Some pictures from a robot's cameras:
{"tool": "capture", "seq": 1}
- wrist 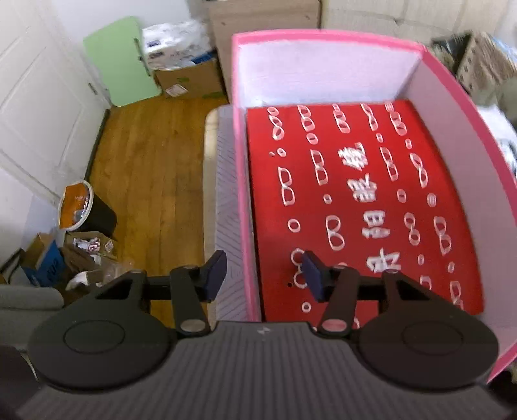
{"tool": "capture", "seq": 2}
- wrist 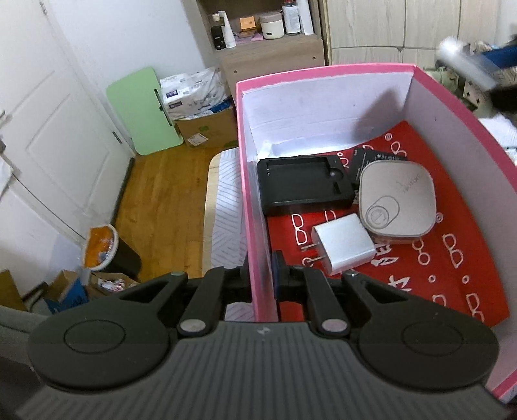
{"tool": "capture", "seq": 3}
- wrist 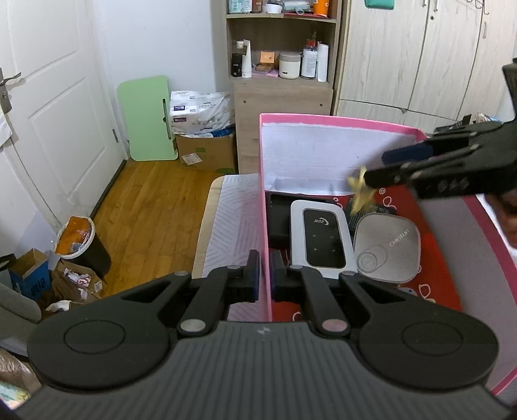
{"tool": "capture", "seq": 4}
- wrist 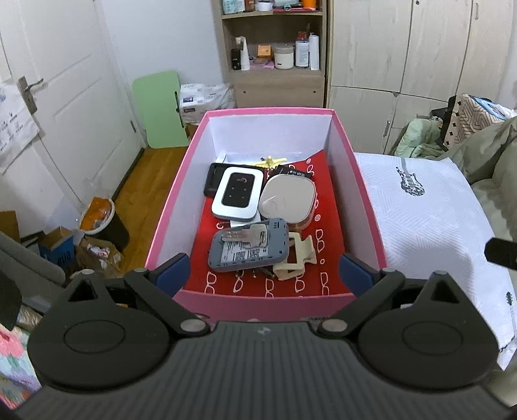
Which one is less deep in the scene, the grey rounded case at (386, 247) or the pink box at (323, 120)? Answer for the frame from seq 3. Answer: grey rounded case
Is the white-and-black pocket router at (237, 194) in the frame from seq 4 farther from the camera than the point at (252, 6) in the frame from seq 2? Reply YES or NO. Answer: NO.
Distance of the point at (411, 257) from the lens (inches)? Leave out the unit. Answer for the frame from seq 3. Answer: 8
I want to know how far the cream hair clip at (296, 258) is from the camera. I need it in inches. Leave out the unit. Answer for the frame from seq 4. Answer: 11
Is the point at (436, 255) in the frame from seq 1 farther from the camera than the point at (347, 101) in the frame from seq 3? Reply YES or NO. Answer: NO.
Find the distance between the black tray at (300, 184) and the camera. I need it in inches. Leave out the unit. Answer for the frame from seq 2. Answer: 9
